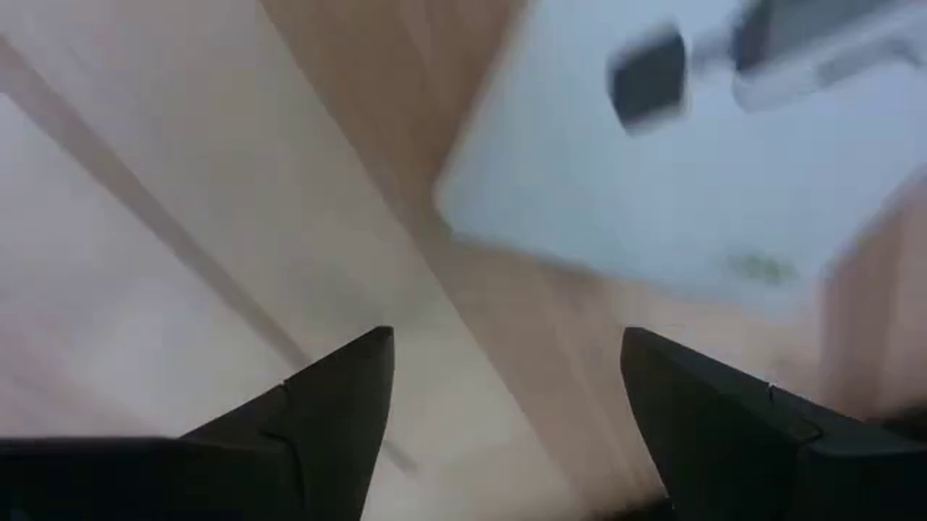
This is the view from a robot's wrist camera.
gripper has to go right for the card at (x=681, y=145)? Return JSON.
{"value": true}

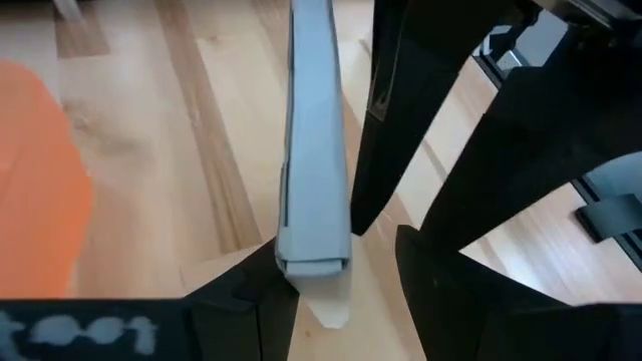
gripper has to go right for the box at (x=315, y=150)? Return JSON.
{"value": false}

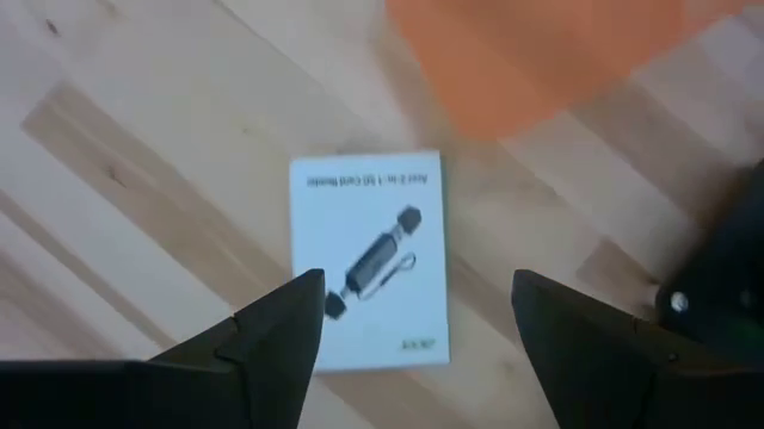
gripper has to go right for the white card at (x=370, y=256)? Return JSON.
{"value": false}

